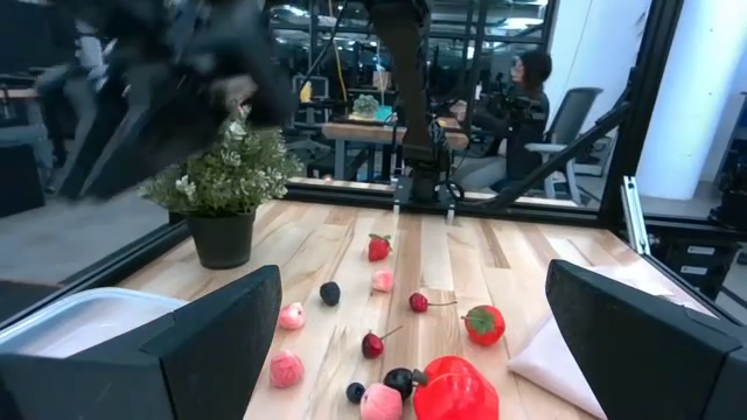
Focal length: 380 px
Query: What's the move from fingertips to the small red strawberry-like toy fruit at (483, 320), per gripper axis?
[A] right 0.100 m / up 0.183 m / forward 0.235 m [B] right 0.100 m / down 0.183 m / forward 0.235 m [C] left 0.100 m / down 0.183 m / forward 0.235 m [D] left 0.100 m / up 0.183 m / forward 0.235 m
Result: [B]
